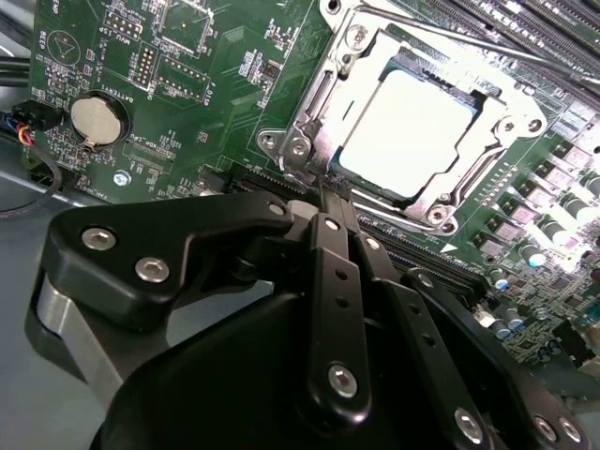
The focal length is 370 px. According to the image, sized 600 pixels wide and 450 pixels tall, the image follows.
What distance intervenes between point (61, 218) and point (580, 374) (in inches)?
9.95

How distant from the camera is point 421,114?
5.56 inches

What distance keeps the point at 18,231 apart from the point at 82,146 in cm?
4.2

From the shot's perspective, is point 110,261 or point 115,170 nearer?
point 110,261

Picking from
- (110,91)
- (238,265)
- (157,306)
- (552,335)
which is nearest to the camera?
(157,306)

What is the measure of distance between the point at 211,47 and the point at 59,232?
0.321 feet

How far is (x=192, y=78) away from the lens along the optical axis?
145 millimetres

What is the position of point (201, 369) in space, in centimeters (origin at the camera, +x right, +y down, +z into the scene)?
(-1.7, 2.5, 6.2)

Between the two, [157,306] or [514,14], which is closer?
[157,306]

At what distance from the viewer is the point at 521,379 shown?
0.089 metres

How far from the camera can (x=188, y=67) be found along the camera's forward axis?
0.143m

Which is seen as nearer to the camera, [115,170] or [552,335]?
[115,170]

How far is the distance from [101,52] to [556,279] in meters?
0.237

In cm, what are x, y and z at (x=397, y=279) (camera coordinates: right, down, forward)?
(3.0, 1.7, 11.4)

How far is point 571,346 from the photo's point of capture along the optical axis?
0.655 feet

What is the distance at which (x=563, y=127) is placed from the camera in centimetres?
15.0

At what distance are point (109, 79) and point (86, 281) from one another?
0.110 m

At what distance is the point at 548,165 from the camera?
0.155 meters

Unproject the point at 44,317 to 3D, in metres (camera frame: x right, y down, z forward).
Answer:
(-0.052, 0.019, 0.074)

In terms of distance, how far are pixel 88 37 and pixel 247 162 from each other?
0.248 feet

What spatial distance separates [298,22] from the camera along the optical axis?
0.133 meters

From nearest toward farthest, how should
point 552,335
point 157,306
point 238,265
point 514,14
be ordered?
point 157,306
point 238,265
point 514,14
point 552,335

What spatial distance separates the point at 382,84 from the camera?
137 mm
